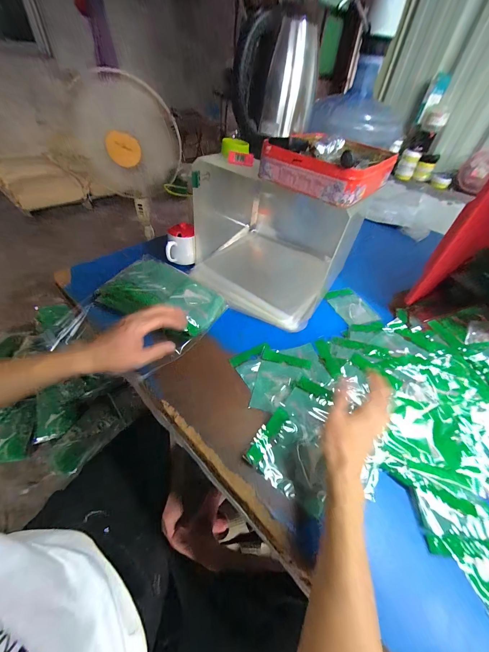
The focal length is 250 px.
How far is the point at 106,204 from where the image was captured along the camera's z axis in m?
2.376

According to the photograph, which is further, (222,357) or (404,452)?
(222,357)

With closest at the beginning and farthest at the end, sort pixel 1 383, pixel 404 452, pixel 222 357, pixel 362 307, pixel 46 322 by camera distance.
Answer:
pixel 1 383
pixel 404 452
pixel 222 357
pixel 362 307
pixel 46 322

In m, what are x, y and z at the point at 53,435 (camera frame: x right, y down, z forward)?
(-0.793, 0.454, 1.055)

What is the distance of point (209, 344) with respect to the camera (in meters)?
0.550

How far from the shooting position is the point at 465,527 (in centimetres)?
36.4

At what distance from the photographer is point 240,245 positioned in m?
0.824

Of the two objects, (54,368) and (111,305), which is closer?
(54,368)

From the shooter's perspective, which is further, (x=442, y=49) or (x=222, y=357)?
(x=442, y=49)

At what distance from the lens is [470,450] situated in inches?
15.72

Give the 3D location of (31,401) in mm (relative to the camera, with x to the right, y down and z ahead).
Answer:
(-909, 324, 1086)

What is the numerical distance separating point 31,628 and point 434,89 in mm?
1561

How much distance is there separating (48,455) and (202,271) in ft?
3.266

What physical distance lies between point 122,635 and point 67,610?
0.250ft

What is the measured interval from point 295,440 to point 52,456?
3.587ft

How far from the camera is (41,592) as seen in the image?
0.291m

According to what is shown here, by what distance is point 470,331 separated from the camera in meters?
0.551

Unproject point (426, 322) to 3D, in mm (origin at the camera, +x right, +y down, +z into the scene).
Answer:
(436, -9, 610)

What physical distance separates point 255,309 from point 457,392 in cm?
44.1

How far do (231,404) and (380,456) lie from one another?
0.876 ft

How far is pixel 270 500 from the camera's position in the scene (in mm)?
369

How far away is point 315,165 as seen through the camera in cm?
41.7

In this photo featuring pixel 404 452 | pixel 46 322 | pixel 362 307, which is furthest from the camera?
pixel 46 322
